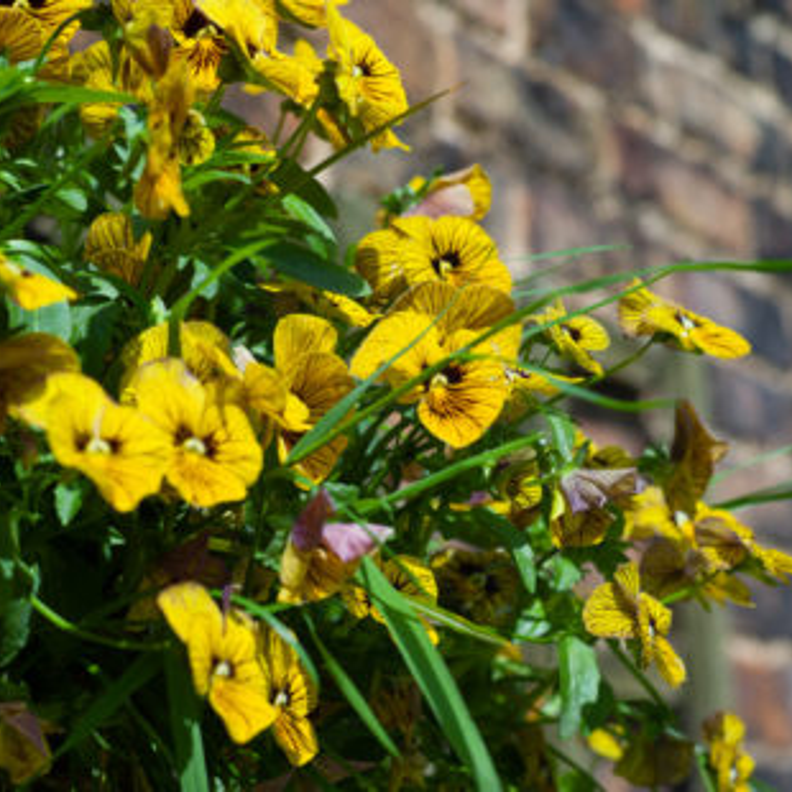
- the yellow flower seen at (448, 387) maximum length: 3.9 cm
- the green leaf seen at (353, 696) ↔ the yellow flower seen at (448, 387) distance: 8.9 cm
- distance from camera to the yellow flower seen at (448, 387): 61.8 cm
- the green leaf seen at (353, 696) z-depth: 57.2 cm
